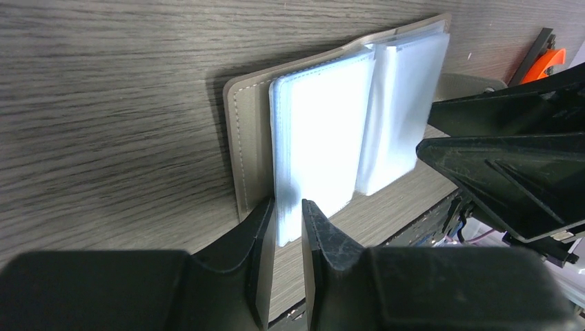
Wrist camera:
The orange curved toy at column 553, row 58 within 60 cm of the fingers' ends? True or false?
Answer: True.
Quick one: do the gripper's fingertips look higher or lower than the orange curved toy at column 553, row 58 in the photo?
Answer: Lower.
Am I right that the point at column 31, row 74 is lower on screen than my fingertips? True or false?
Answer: False.
